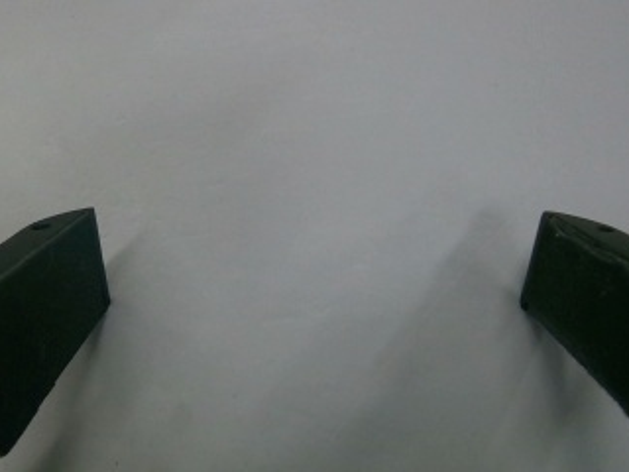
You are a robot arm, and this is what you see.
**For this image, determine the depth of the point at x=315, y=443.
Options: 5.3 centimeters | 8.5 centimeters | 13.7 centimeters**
8.5 centimeters

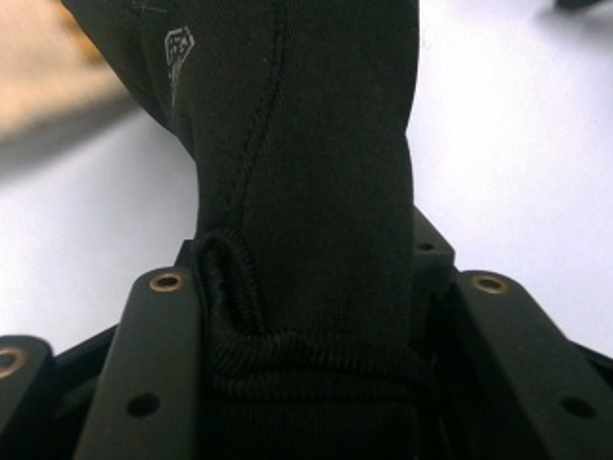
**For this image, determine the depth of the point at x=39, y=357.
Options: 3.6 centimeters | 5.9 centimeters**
5.9 centimeters

